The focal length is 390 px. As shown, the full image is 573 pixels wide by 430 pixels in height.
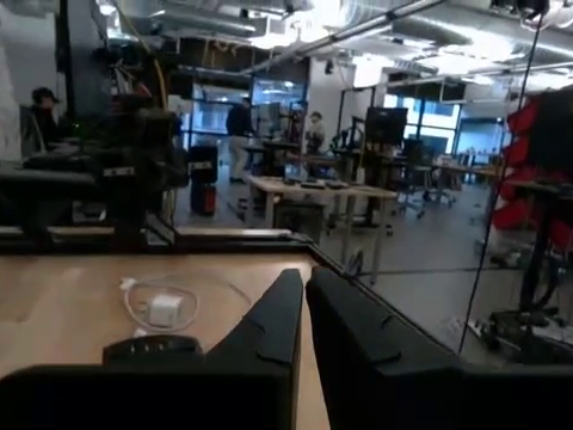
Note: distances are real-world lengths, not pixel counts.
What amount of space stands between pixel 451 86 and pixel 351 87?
1.380 metres

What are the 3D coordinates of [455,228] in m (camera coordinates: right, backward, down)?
(2.145, -5.018, 0.175)

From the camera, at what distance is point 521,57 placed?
5278mm

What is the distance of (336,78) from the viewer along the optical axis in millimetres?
5521

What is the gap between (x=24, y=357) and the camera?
1.273ft

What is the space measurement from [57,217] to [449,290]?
114.25 inches

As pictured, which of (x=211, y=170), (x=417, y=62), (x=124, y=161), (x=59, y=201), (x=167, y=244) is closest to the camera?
(x=124, y=161)

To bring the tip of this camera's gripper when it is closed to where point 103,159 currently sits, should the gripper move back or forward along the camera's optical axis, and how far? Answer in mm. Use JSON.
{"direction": "forward", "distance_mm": 406}

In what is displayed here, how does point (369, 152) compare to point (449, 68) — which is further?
point (449, 68)

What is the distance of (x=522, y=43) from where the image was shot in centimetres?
502.8

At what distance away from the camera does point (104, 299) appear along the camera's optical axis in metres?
0.530

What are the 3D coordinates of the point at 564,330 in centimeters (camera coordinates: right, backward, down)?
(160.2, -229.1, 66.7)

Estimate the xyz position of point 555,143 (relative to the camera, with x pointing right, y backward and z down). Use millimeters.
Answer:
(1454, -2147, -385)

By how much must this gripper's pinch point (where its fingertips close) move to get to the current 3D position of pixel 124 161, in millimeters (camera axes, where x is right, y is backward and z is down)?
(-231, -416, -93)

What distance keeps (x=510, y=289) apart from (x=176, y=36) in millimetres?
5065

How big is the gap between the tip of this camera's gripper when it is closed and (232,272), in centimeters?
59.1

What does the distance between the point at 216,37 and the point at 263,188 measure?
3673 millimetres

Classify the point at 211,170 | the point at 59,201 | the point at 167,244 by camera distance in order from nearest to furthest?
the point at 211,170
the point at 167,244
the point at 59,201

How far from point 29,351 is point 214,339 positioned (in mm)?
202

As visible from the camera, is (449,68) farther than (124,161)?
Yes

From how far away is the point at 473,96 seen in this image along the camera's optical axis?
538.5 centimetres

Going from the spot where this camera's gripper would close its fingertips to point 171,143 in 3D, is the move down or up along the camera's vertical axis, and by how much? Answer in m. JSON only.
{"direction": "up", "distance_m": 0.125}

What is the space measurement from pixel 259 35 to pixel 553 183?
426.8 centimetres

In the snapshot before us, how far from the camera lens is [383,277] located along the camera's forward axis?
3.220 metres

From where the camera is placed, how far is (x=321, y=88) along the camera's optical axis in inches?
217.22

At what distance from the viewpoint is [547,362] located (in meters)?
2.123

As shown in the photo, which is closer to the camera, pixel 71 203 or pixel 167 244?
pixel 167 244
